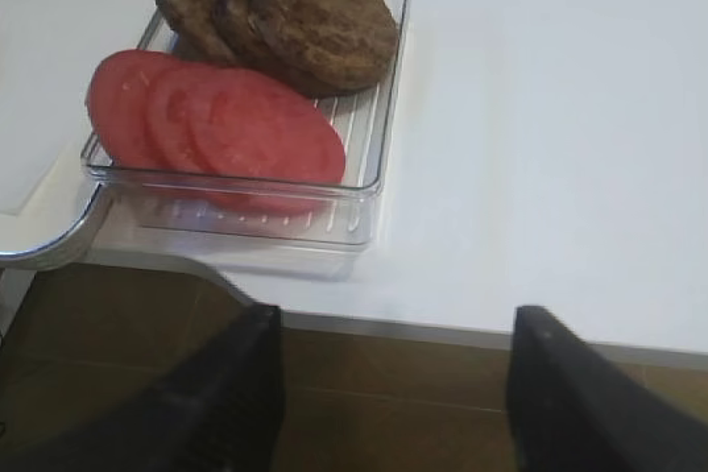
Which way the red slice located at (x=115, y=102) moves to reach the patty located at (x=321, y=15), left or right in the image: right.
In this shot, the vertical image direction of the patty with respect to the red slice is up.
